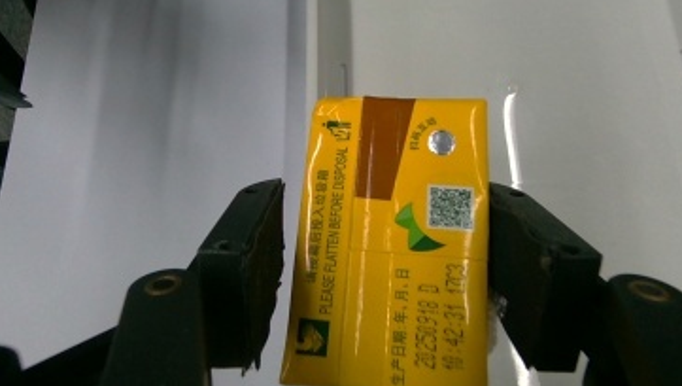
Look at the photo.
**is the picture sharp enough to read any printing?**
yes, it's a bit soft and grainy but the larger printing is still readable.

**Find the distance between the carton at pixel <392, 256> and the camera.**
0.086 m

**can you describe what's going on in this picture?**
a yellow drink carton with printed text, a qr code and a date stamp sits between two black gripper fingers. behind it are plain white and pale grey surfaces, with a few dark things at the left edge.

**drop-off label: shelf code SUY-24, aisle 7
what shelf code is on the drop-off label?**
SUY-24

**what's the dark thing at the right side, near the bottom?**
that's a black gripper finger with a round brass-coloured fitting on it.

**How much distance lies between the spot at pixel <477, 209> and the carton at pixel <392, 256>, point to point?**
0.020 m

